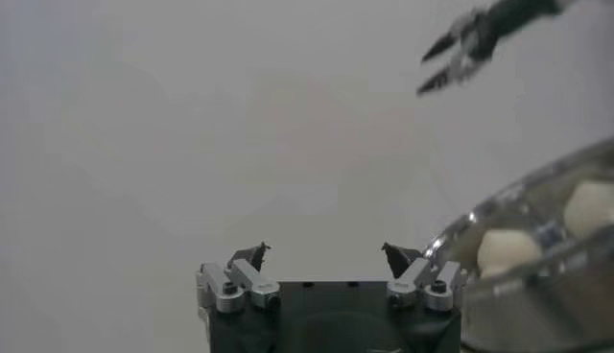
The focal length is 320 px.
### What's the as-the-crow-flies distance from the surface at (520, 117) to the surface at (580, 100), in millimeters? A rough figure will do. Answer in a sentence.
They're about 165 mm apart.

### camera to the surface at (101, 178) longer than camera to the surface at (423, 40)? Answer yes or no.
no

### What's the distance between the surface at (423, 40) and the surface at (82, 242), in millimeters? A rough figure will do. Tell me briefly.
811 mm or so.

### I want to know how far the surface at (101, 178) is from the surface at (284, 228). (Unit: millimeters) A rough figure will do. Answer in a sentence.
It comes to 357 mm.

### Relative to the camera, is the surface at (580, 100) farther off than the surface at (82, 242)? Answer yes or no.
yes

